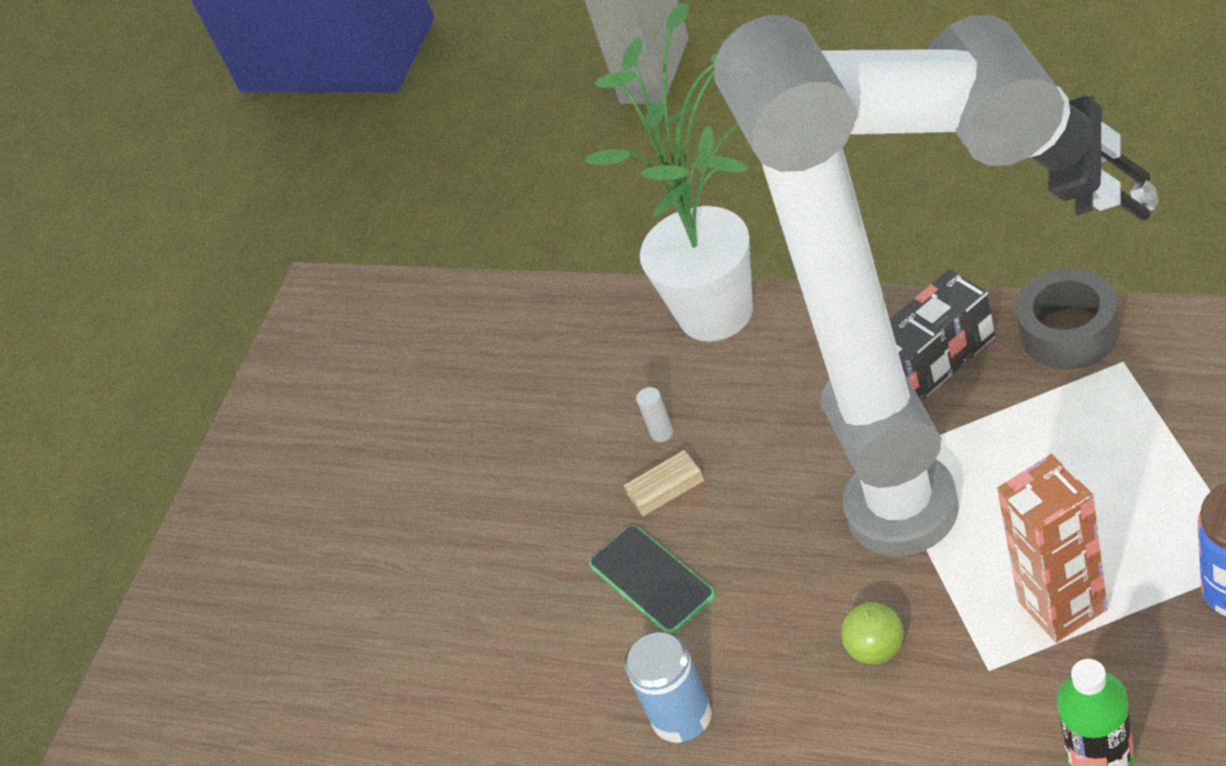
Query: What is the direct line distance between the box at (1054, 547) and pixel (750, 176)?
A. 10.6ft B. 5.8ft
Result: B
Query: which one closer to camera, the box at (1054, 547) or the phone at (652, 579)?
A. the box B. the phone
Result: A
Query: How far does pixel (953, 604) lie from the point of view of this shot?
A. 1.7ft B. 13.6ft C. 3.4ft D. 6.7ft
Result: D
Query: Depth of pixel (750, 176) from the viewer?
A. 19.0ft B. 7.2ft C. 4.4ft D. 11.7ft
Result: D
Query: Of pixel (682, 579) and pixel (1219, 531), which one is farther from the camera?
A. pixel (682, 579) B. pixel (1219, 531)
Result: A
